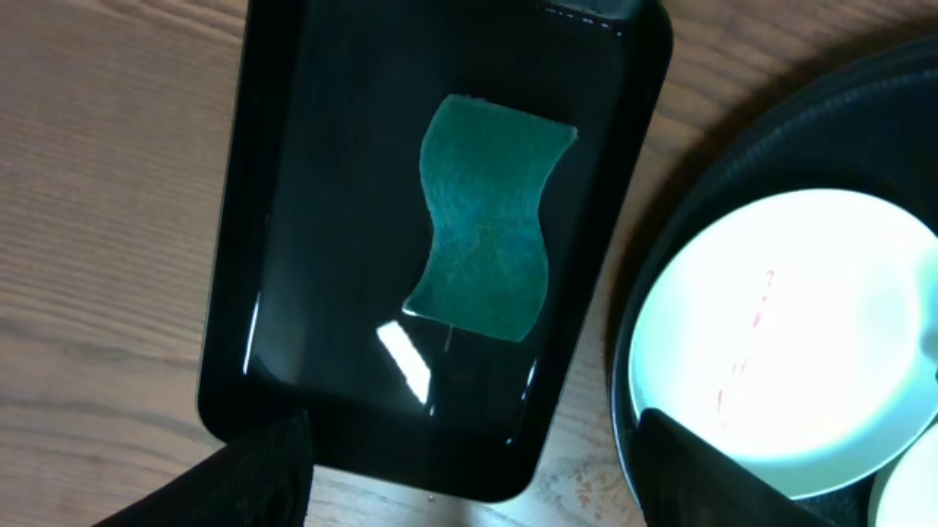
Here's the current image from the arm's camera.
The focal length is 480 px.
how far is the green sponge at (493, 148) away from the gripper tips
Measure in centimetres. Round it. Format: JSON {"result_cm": 16}
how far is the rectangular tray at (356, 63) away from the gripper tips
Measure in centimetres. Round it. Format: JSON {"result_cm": 22}
